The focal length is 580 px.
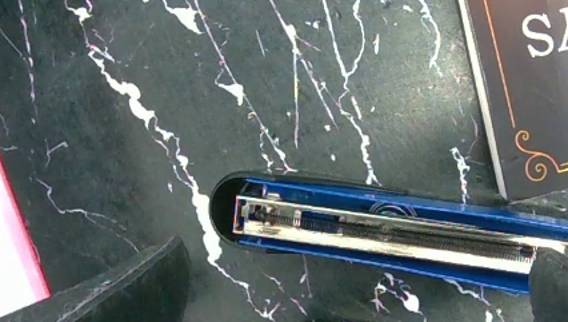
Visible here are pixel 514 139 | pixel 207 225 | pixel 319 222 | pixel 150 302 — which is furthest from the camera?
pixel 207 225

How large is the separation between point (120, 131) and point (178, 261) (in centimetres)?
11.0

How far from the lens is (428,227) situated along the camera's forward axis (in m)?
0.18

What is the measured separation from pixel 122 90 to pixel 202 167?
4.5 centimetres

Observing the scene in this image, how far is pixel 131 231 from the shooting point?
0.807ft

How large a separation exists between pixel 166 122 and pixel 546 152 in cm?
14.4

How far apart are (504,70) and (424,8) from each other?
42 millimetres

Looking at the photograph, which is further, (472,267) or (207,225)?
(207,225)

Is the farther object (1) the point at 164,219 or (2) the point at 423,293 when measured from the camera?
(1) the point at 164,219

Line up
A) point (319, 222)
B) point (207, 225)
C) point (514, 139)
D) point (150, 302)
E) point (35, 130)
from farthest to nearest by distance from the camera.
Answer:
point (35, 130), point (207, 225), point (319, 222), point (514, 139), point (150, 302)

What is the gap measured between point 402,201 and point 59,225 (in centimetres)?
14.9

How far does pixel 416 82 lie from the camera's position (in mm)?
206

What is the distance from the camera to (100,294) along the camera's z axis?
0.11 m

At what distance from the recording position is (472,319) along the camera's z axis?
205 mm

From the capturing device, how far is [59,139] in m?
0.25

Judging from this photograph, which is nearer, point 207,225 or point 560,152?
point 560,152

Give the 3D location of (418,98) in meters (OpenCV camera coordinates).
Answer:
(0.049, -0.023, 0.206)

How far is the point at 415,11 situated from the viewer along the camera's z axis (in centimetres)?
20.4

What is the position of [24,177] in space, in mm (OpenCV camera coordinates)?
(-108, 7, 259)

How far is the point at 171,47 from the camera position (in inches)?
9.21

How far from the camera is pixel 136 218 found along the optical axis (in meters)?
0.24

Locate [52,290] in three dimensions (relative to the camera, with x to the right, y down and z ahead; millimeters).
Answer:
(-98, 56, 260)

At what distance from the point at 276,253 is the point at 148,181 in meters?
0.06
